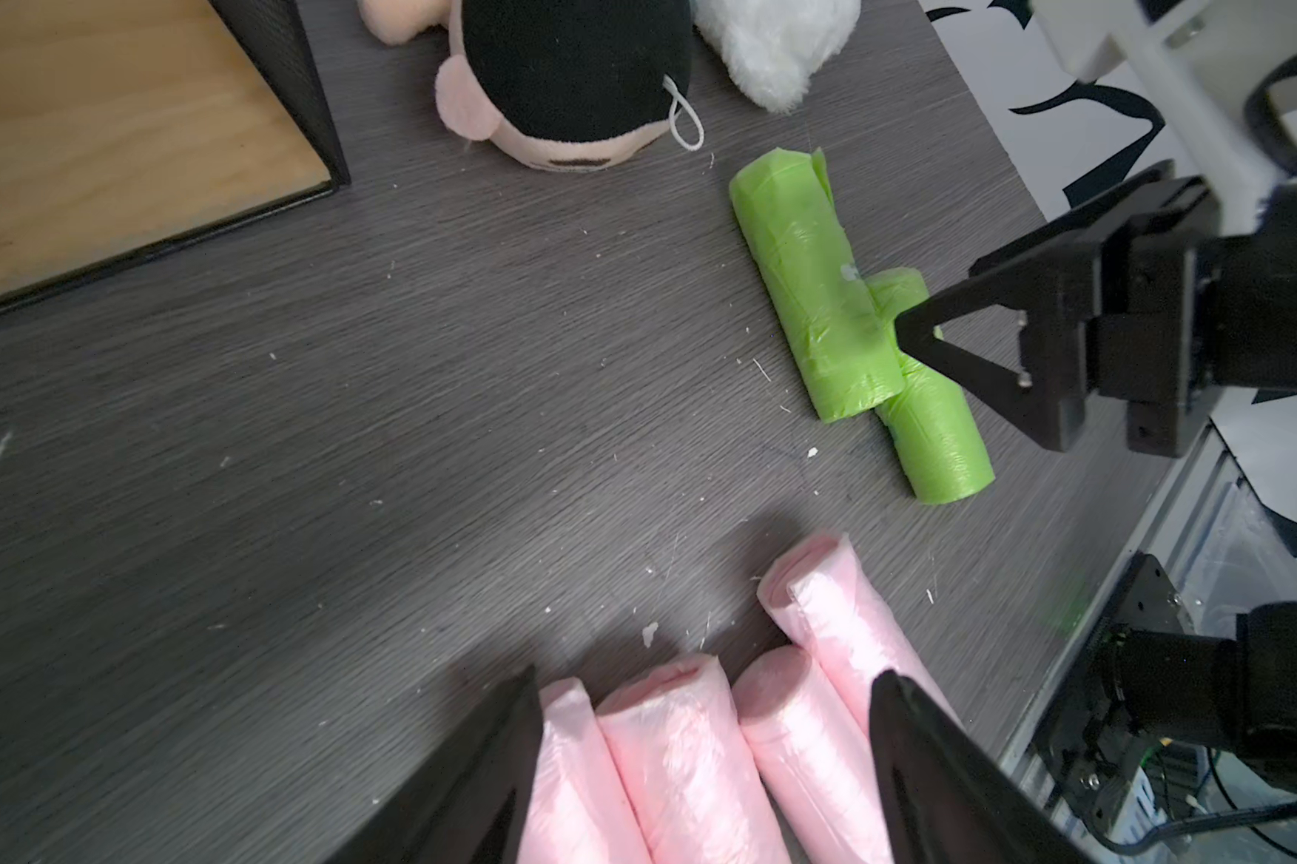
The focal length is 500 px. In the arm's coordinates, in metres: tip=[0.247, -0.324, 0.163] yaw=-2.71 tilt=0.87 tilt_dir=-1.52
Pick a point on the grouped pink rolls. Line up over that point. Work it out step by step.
Grouped pink rolls: pixel (687, 768)
Where the gripper would land: (565, 649)
Error right in the image ≈ 0.042 m
Error up in the image ≈ -0.037 m
Image right, in the arm's axes = (cos(yaw), sin(yaw)) = (cos(-2.71), sin(-2.71)) = (-0.908, -0.418)
Image up, in the arm's axes = (-sin(yaw), cos(yaw)) = (0.418, -0.908)
Move = error right × image right + error up × image up = 0.042 × (-0.908, -0.418) + (-0.037) × (0.418, -0.908) = (-0.054, 0.016) m
Target = tip + move = (0.247, -0.324) + (-0.054, 0.016) = (0.193, -0.308) m
Length of the move = √((-0.054)² + 0.016²) = 0.056 m
Lined up to begin with (within 0.02 m)? 0.056 ≥ 0.02, so no
